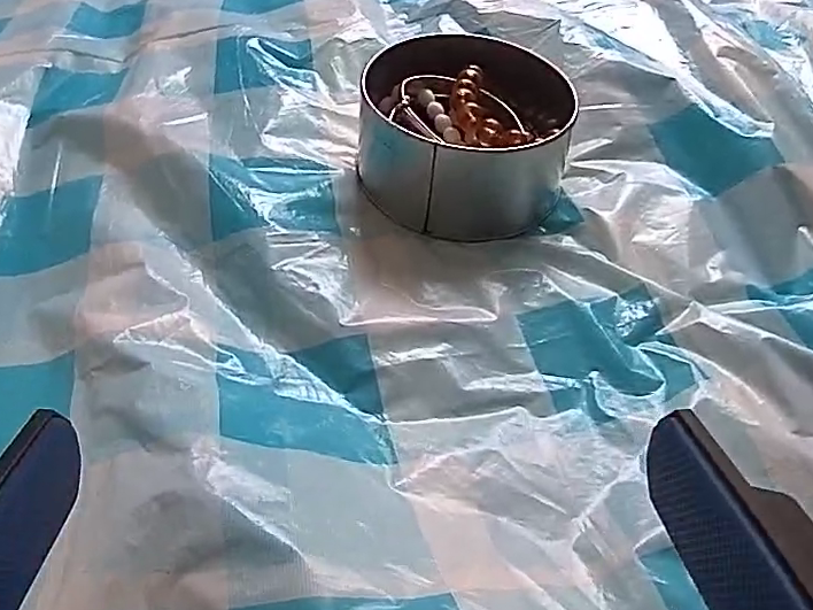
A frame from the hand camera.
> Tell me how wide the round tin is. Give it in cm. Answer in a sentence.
I'd estimate 8.9 cm.
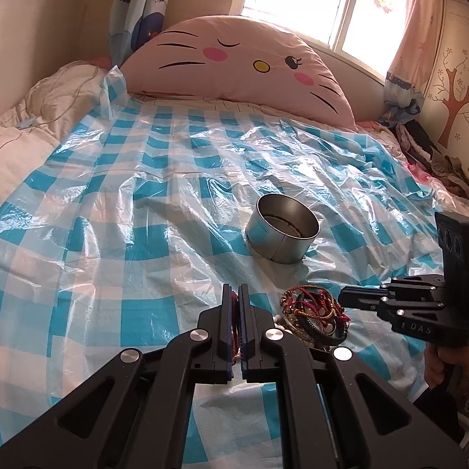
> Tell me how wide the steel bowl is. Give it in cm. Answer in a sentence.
I'd estimate 8.8 cm.
